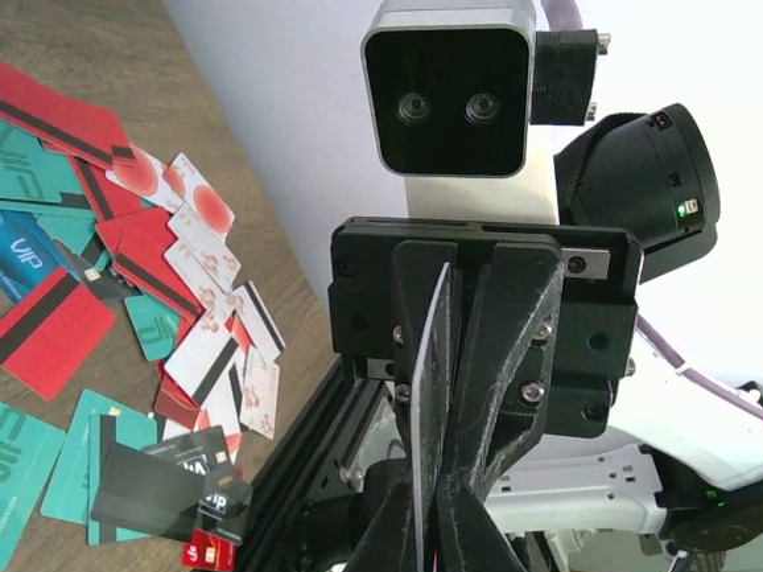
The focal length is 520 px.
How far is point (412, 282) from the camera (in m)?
0.141
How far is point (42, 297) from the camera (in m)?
0.349
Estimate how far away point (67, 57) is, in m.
0.432
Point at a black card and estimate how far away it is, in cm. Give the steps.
Position in the image: (151, 496)
Edge pixels: (140, 531), (159, 459)
Size in pixels = √((159 - 140)² + (531 - 459)²) = 74 px
Real size ≈ 5.1 cm
Depth = focal length · real size / size in pixels = 520 · 5.1 / 74 = 35.8 cm
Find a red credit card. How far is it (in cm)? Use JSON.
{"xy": [206, 554], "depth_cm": 40.7}
